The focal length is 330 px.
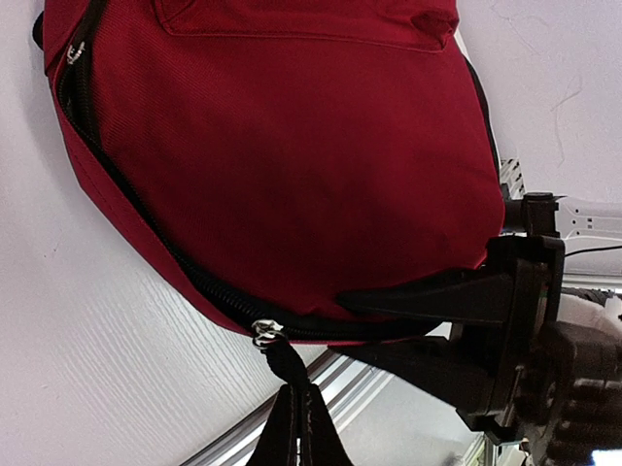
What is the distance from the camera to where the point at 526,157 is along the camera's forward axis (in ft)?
2.02

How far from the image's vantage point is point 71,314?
0.639ft

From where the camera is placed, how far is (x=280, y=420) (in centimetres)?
7.0

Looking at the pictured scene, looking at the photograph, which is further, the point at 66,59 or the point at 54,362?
the point at 54,362

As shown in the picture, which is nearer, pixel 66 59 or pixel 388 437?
pixel 66 59

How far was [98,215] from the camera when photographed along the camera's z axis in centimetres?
20.9

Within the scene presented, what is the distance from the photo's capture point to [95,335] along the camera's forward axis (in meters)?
0.20

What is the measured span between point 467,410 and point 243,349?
0.21 metres

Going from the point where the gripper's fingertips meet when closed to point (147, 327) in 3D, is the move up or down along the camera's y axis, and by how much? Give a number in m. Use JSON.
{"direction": "down", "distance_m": 0.026}

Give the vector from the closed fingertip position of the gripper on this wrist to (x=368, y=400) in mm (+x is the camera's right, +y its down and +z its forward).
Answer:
(79, 158, 264)

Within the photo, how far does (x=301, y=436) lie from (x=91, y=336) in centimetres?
21.0

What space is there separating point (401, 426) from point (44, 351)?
0.45 m

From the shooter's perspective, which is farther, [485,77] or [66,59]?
[485,77]

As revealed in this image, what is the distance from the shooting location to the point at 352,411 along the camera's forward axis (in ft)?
1.12

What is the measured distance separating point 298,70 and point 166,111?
0.246 feet

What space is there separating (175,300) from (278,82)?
0.592 ft

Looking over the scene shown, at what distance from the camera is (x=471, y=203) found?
0.20m

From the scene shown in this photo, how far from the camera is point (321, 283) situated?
14.6 centimetres

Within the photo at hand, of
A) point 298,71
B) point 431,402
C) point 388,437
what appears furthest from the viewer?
point 431,402

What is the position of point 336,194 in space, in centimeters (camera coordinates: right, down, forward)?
(1.6, -1.6, 15.8)

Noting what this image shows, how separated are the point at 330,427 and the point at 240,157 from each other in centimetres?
11.3

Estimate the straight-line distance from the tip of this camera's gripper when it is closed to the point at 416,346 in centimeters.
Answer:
7.4

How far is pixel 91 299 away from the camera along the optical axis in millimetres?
204

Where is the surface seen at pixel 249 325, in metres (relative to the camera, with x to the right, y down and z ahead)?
(-0.020, 0.036, 0.116)

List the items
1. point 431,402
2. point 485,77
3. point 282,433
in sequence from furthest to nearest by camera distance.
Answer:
point 485,77
point 431,402
point 282,433

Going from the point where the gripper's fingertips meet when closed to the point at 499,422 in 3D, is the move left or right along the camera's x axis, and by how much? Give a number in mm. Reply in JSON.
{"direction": "right", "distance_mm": 92}

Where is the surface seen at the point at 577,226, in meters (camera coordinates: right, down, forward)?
(0.482, -0.001, 0.441)
